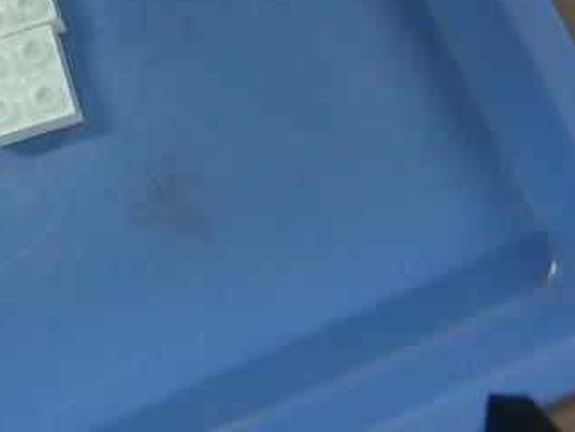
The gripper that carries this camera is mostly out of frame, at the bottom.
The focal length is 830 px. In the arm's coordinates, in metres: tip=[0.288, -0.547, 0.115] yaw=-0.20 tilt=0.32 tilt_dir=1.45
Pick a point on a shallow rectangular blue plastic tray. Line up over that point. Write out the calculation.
Shallow rectangular blue plastic tray: at (346, 205)
Where the gripper would land: (213, 364)
Error right in the image ≈ 0.047 m
Error up in the image ≈ 0.052 m
Image right, in the arm's axes = (cos(yaw), sin(yaw)) = (cos(-0.20), sin(-0.20)) = (0.980, -0.199)
Image up, in the arm's axes = (-sin(yaw), cos(yaw)) = (0.199, 0.980)
Move = error right × image right + error up × image up = 0.047 × (0.980, -0.199) + 0.052 × (0.199, 0.980) = (0.056, 0.042) m
New position = tip + move = (0.288, -0.547) + (0.056, 0.042) = (0.344, -0.505) m
Length of the move = √(0.056² + 0.042²) = 0.070 m
Lined up already (within 0.02 m)? 0.070 ≥ 0.02, so no
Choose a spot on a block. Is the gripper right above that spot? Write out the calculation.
Block: at (20, 81)
Where the gripper would land: (213, 364)
Error right in the image ≈ -0.062 m
Error up in the image ≈ 0.093 m
Image right, in the arm's axes = (cos(yaw), sin(yaw)) = (cos(-0.20), sin(-0.20)) = (0.980, -0.199)
Image up, in the arm's axes = (-sin(yaw), cos(yaw)) = (0.199, 0.980)
Move = error right × image right + error up × image up = -0.062 × (0.980, -0.199) + 0.093 × (0.199, 0.980) = (-0.042, 0.103) m
New position = tip + move = (0.288, -0.547) + (-0.042, 0.103) = (0.246, -0.444) m
Length of the move = √((-0.042)² + 0.103²) = 0.111 m
Lined up (within 0.02 m)? 0.111 ≥ 0.02, so no
